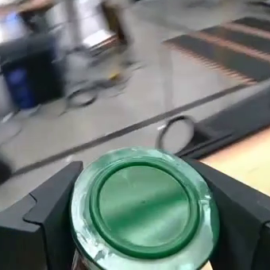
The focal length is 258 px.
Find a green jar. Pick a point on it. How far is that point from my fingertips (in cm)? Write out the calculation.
Where the fingertips would meet: at (130, 174), depth ≈ 11.0 cm
Green jar: at (144, 209), depth ≈ 7.5 cm
Forward = object depth - fingertip depth = 7.5 - 11.0 = -3.5 cm
Right of the fingertips ≈ 0.1 cm
Down from the fingertips ≈ 0.4 cm
Straight-line distance = √(forward² + right² + down²) = √((-3.5)² + 0.1² + 0.4²) = 3.5 cm
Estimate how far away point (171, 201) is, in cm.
7.6
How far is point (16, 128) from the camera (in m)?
2.170
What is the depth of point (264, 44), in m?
2.922
